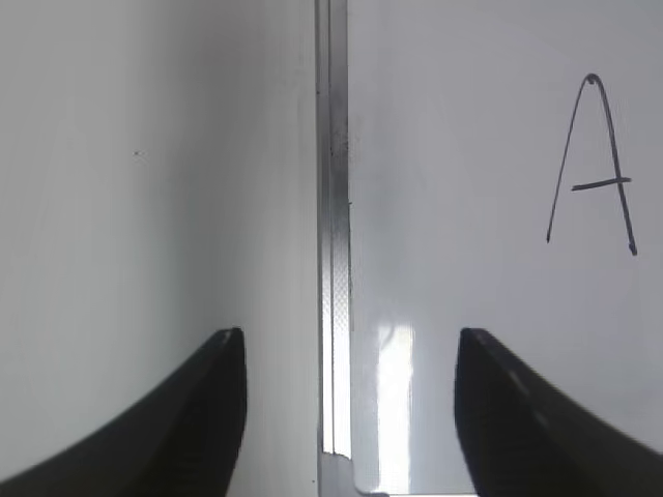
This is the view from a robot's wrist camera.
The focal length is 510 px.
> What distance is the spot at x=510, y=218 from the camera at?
About 319 millimetres.
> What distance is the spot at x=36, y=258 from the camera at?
About 315 millimetres.
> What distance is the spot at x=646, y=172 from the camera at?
About 321 millimetres.
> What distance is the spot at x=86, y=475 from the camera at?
About 65 millimetres.
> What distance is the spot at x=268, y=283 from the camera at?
About 317 millimetres.
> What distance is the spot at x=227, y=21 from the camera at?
About 319 millimetres.
